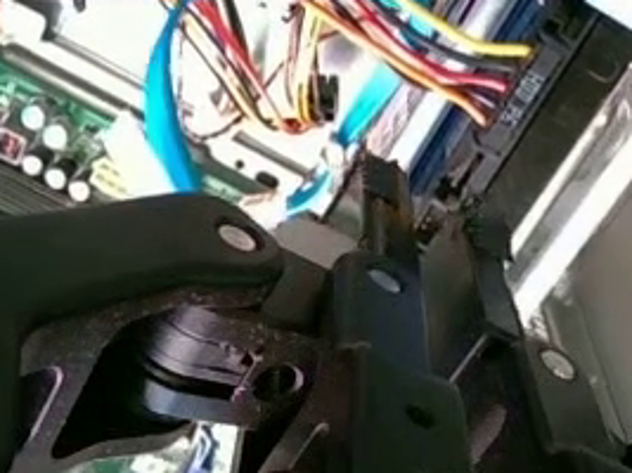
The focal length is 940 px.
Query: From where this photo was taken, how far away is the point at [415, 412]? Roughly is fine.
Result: Somewhere near 9 cm.
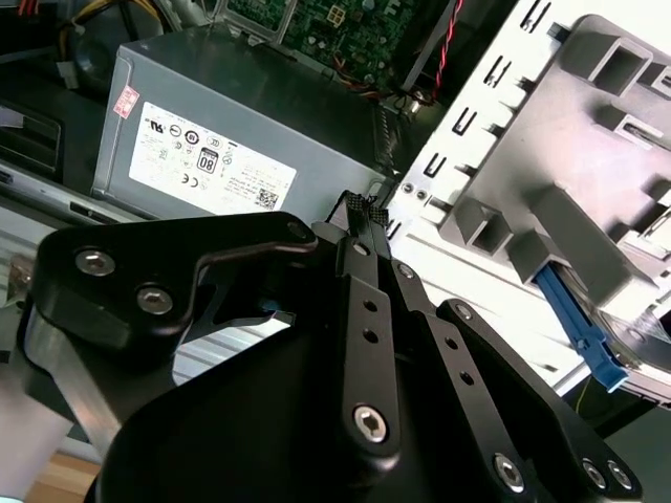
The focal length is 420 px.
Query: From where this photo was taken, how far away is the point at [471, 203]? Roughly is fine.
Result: Somewhere near 37 cm.
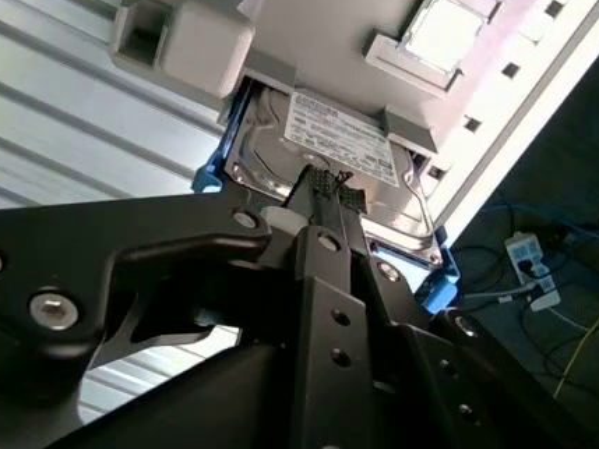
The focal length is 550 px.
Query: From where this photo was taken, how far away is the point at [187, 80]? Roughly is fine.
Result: Somewhere near 21 cm.
